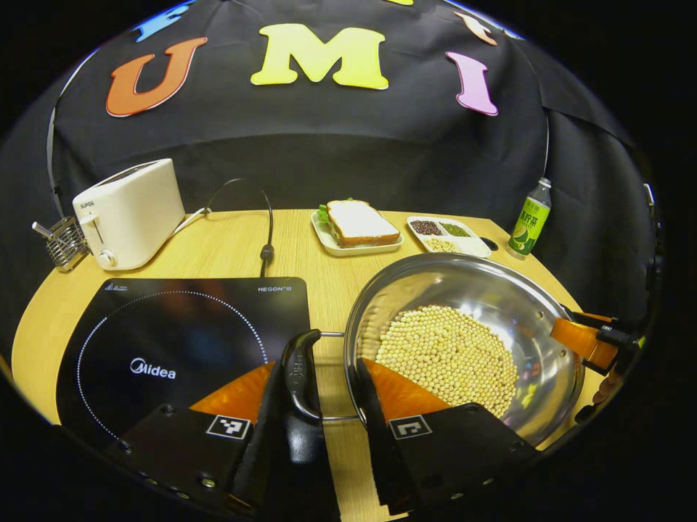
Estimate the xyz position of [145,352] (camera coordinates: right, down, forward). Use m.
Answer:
(-0.172, 0.090, 0.126)

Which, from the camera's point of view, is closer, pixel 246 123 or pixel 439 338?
pixel 439 338

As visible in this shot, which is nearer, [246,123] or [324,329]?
[324,329]

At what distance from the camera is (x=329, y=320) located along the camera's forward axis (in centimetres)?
25.5

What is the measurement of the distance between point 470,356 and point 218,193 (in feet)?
2.152

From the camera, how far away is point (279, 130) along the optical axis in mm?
467

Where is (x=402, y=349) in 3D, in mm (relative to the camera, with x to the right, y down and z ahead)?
(54, 97, 207)

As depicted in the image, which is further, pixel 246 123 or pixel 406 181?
pixel 406 181

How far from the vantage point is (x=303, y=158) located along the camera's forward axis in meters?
0.524

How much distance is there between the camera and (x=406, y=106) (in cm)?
46.7

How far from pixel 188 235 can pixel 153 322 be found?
28.5 centimetres

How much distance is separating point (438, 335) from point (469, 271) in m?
0.092

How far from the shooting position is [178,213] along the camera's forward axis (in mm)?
392

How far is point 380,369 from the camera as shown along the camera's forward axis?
0.430 feet

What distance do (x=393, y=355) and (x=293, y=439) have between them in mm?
127

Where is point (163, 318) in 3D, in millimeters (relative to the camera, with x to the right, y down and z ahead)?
(-175, 63, 163)

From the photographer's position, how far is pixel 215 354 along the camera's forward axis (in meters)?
0.150

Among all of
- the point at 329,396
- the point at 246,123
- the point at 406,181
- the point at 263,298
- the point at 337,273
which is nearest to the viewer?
the point at 329,396

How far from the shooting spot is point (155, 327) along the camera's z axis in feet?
0.498

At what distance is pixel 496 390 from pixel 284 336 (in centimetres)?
22.4

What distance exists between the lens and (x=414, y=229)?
449 mm

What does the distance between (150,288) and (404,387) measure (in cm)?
27.0

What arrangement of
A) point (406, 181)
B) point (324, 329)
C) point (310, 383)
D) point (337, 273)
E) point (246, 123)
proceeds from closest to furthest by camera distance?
point (310, 383) → point (324, 329) → point (337, 273) → point (246, 123) → point (406, 181)
